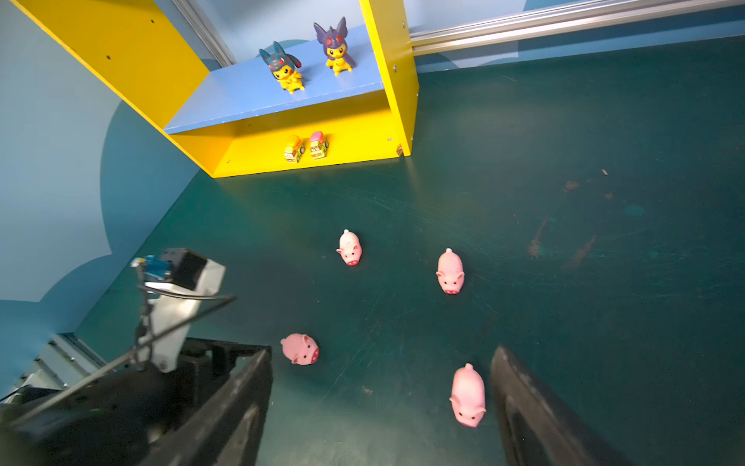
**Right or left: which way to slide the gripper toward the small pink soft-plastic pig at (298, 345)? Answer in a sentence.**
To grasp the small pink soft-plastic pig at (298, 345), the jaws have to slide left.

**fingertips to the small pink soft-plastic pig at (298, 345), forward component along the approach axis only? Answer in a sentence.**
Projected onto the approach axis, the distance from the fingertips to the small pink soft-plastic pig at (298, 345) comes to 17.2 centimetres.

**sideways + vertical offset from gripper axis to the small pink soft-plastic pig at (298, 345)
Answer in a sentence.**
Aligning the claw with the small pink soft-plastic pig at (298, 345) in the tool frame takes 9.9 centimetres to the left and 20.2 centimetres down.

